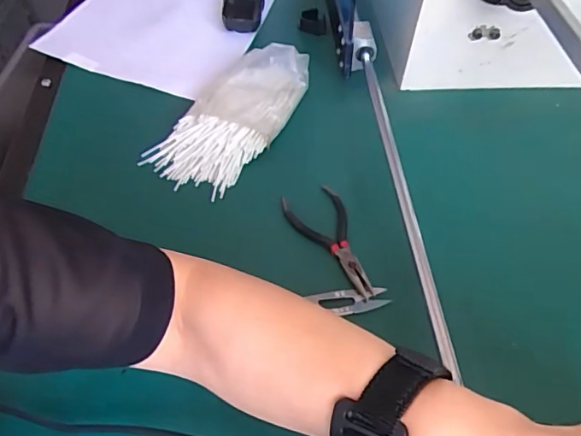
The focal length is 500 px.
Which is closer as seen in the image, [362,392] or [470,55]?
[362,392]

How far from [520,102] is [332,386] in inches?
20.71

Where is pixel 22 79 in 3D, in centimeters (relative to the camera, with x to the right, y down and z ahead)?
(-58.3, -30.2, 108.3)

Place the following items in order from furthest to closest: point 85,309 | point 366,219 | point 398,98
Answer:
1. point 398,98
2. point 366,219
3. point 85,309

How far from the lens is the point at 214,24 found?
0.705m

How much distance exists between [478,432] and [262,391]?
106 millimetres

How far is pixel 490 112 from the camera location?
2.052ft

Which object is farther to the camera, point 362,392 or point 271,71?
point 271,71

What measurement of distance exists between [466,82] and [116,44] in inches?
17.82

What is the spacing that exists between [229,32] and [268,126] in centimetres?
22.6

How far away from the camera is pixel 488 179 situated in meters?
0.625

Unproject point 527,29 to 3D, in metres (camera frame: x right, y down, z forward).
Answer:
(0.273, -0.217, 0.573)

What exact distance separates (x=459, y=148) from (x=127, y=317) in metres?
0.490

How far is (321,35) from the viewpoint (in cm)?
70.0

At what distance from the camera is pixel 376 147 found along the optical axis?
21.85 inches

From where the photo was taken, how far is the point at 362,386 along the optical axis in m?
0.231

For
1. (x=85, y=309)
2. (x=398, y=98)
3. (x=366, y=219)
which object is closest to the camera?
(x=85, y=309)

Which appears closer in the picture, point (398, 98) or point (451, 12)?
point (451, 12)

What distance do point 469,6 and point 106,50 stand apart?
44.3 centimetres

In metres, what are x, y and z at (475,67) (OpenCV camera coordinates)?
(0.228, -0.185, 0.612)

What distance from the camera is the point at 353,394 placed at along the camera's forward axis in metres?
0.232

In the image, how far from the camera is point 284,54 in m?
0.586

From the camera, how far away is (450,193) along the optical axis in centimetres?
63.4
